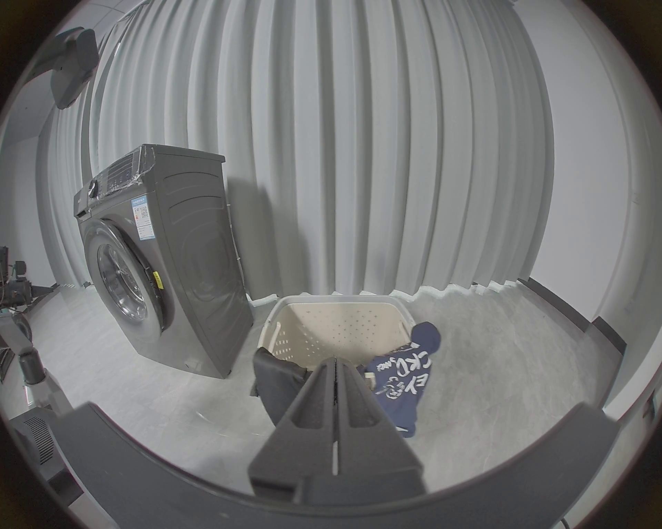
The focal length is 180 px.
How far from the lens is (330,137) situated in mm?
746

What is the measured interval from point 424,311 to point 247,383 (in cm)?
98.2

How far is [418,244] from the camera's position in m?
0.966

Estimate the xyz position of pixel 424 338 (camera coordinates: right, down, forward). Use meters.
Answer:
(0.210, 0.168, 0.360)

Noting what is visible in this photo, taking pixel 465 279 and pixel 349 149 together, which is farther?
pixel 465 279

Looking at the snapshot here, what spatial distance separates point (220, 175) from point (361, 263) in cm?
82.5

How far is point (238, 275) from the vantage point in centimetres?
77.9

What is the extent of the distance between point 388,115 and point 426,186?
40.4cm

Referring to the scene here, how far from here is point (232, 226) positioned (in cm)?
88.3

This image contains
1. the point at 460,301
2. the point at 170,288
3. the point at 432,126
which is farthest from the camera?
the point at 460,301

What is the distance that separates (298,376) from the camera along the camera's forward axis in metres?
0.311

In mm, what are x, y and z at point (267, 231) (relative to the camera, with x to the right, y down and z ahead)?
(-339, -172, 920)

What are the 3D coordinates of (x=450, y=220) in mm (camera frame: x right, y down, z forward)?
(701, -255, 934)

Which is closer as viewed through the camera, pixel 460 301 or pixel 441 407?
pixel 441 407

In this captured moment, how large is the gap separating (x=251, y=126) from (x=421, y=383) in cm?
119.7

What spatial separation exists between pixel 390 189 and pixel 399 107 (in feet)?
1.366

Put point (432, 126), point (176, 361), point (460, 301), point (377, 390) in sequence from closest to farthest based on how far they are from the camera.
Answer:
point (377, 390) → point (176, 361) → point (432, 126) → point (460, 301)

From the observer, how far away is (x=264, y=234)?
0.941 metres

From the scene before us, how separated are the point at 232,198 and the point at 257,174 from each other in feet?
0.578

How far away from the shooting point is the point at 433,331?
37.3cm

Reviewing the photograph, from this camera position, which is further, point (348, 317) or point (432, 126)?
point (432, 126)

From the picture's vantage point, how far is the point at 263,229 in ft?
3.063

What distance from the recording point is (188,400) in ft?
1.564
